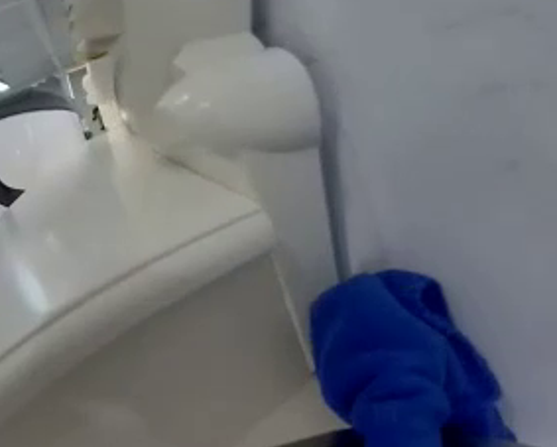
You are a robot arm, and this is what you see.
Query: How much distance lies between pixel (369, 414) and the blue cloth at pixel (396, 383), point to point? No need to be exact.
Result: 13 millimetres
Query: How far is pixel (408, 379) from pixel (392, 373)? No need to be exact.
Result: 5 millimetres
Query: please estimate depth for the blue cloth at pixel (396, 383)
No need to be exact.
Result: 78 millimetres
